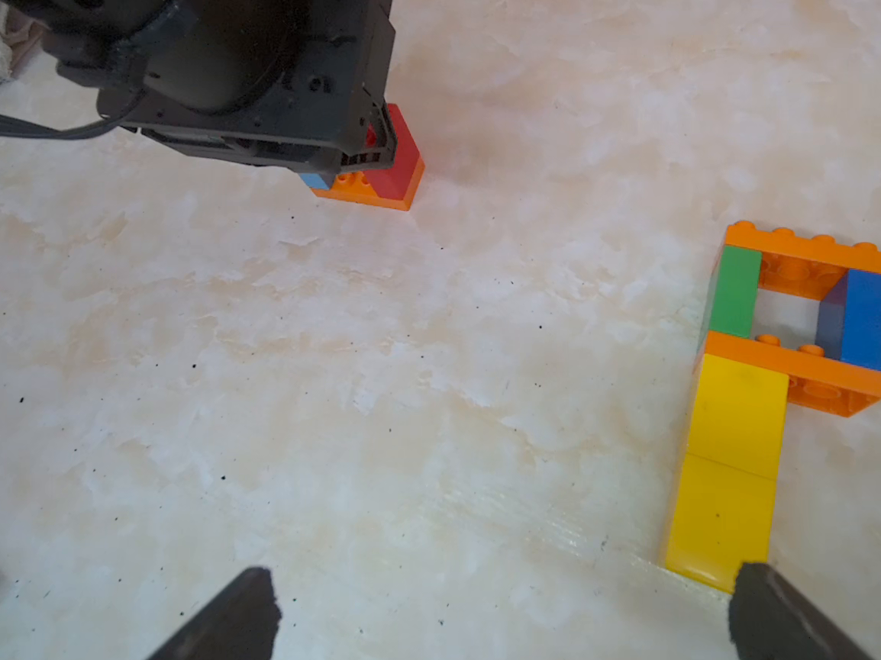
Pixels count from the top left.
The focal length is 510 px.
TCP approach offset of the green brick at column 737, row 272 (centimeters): 14.1
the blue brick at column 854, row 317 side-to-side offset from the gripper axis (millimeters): right: 139
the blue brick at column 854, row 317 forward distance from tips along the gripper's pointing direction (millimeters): 118
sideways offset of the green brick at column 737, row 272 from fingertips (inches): right: 4.0
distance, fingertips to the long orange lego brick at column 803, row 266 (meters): 0.195
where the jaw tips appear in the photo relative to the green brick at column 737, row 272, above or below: below
